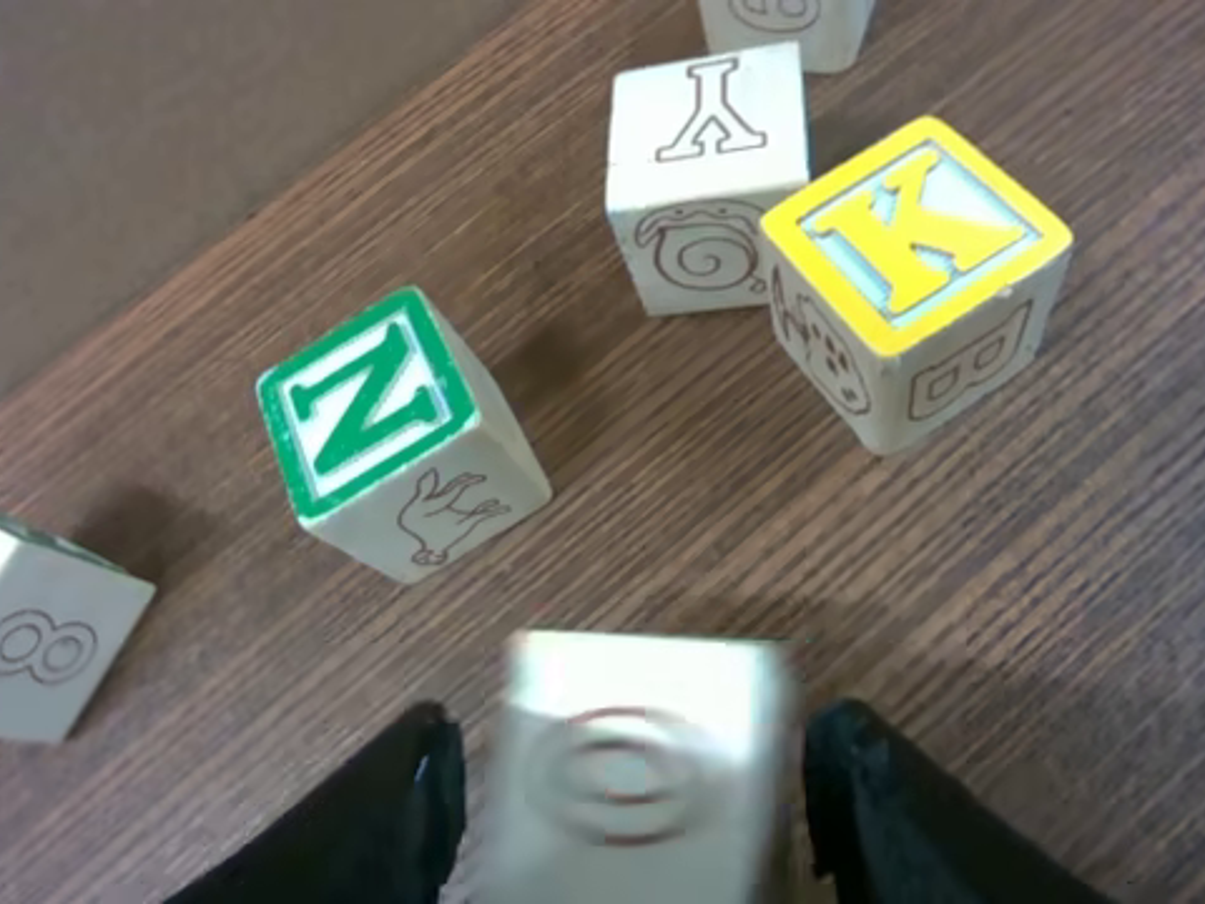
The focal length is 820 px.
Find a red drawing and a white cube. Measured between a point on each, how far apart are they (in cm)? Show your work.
Red drawing: at (809, 337), depth ≈ 12.3 cm
White cube: at (709, 114), depth ≈ 12.6 cm
Gap in the image plane ≈ 3.8 cm
Depth gap = 12.6 − 12.3 = 0.3 cm
Straight-line distance = √(gap in the image plane² + depth gap²) = √(3.8² + 0.3²) = 3.8 cm
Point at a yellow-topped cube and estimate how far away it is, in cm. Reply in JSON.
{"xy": [922, 247], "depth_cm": 10.7}
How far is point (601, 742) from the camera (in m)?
0.092
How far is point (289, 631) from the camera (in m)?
0.144
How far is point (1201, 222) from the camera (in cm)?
13.3
